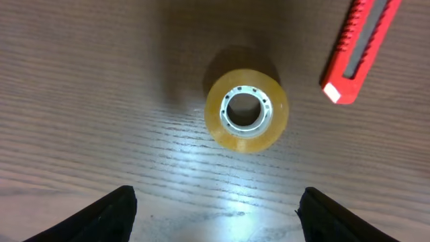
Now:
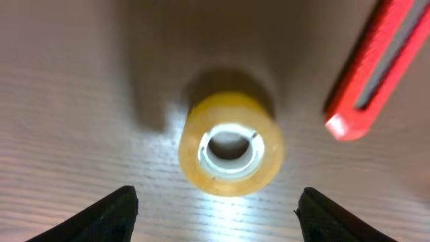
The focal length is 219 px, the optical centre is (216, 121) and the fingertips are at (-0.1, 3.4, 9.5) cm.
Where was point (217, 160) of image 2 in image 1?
[234, 124]
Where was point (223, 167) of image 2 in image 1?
[239, 128]
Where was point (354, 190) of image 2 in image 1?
[353, 156]
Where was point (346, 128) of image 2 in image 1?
[339, 93]
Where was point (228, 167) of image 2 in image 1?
[243, 128]
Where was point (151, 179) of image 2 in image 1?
[179, 142]
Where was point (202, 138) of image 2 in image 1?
[223, 98]
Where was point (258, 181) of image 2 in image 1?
[268, 138]
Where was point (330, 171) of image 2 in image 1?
[330, 136]
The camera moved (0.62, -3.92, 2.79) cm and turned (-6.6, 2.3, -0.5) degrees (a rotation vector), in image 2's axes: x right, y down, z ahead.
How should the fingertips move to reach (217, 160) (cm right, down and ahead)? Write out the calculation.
Match in image 1: (234, 124)
Lens distortion: small
Corrected for the turn = (234, 124) rotated by (6.6, -2.3, 0.5) degrees = (225, 99)
Disparity in y = 99 - 160 = -61 px
Pixels from centre = 99 - 121 = -22 px
Depth = (focal length · move down - pixels from centre · move ahead) / disparity = (219 · (-3.92) - (-22) · 2.79) / (-61) = (-858.48 - (-61.38)) / (-61) = -797.1 / (-61) = 13.1 cm
Right of the camera = (x - centre x) · depth / focal length = (217 - 216) · 13.1 / 219 = 0.1 cm
Down from the camera = (y - centre y) · depth / focal length = (160 - 121) · 13.1 / 219 = 2.3 cm
Offset = (right, down, depth) - fingertips = (0.1, 2.3, 13.1) - (-0.1, 3.4, 9.5) = (0.2, -1.1, 3.6) cm
Between the fingers? no
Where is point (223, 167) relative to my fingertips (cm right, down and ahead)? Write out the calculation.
Match in image 1: (239, 128)
Lens distortion: small
Corrected for the turn = (239, 128) rotated by (6.6, -2.3, 0.5) degrees = (230, 103)
Disparity in y = 103 - 167 = -64 px
Pixels from centre = 103 - 121 = -18 px
Depth = (focal length · move down - pixels from centre · move ahead) / disparity = (219 · (-3.92) - (-18) · 2.79) / (-64) = (-858.48 - (-50.22)) / (-64) = -808.26 / (-64) = 12.6 cm
Right of the camera = (x - centre x) · depth / focal length = (223 - 216) · 12.6 / 219 = 0.4 cm
Down from the camera = (y - centre y) · depth / focal length = (167 - 121) · 12.6 / 219 = 2.6 cm
Offset = (right, down, depth) - fingertips = (0.4, 2.6, 12.6) - (-0.1, 3.4, 9.5) = (0.5, -0.8, 3.1) cm
Between the fingers? no
